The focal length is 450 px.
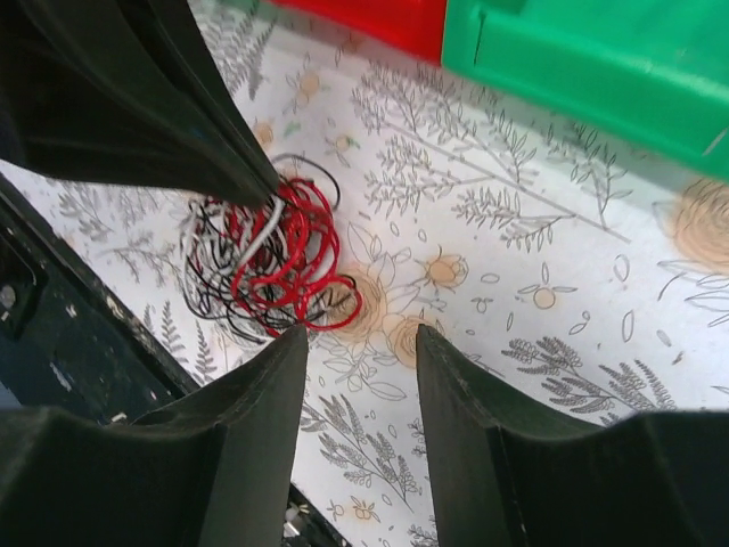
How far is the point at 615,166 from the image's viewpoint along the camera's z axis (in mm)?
189

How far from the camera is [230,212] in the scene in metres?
0.260

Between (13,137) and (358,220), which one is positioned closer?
(13,137)

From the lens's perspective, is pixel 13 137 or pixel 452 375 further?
pixel 13 137

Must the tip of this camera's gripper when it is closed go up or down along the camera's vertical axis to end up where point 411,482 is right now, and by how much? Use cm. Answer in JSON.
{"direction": "down", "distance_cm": 8.5}

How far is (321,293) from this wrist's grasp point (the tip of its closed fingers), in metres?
0.104

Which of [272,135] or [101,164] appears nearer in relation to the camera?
[101,164]

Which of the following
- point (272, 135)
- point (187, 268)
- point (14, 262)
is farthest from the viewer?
point (14, 262)

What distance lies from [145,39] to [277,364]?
0.092m

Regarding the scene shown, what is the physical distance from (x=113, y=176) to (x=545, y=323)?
0.183 metres

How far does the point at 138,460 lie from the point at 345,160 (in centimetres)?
21.6

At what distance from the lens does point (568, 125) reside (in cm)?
19.6

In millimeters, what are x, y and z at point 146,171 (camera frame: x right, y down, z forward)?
(-78, -38, 158)

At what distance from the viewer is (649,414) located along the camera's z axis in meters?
0.035

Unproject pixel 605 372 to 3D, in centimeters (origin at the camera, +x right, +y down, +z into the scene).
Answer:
(10.3, 4.0, 19.0)

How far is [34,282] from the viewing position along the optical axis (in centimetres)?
36.3

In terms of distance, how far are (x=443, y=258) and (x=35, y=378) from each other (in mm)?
359

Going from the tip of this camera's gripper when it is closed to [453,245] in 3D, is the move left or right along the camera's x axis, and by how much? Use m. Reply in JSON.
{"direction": "right", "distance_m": 0.045}

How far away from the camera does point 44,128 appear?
0.430 feet

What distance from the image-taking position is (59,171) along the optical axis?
0.146 metres

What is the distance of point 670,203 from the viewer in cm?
18.0

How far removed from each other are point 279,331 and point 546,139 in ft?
0.555

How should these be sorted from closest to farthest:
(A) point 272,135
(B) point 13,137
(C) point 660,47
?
1. (B) point 13,137
2. (C) point 660,47
3. (A) point 272,135

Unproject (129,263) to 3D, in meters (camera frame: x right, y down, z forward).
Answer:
(-0.169, -0.011, 0.319)

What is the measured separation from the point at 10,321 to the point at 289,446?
1.256 ft

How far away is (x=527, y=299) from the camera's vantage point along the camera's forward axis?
204 millimetres

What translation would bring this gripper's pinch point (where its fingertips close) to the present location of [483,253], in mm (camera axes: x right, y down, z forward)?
(58, -31, 63)
